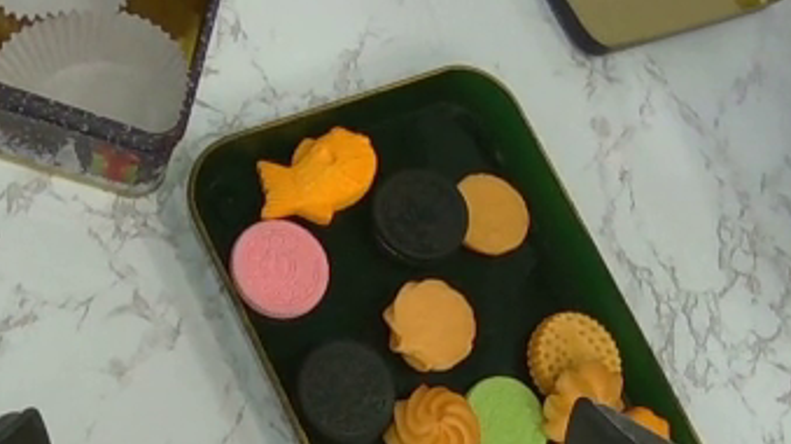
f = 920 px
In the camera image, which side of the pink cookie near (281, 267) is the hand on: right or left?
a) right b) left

a)

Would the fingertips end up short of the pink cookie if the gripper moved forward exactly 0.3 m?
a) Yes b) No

b)

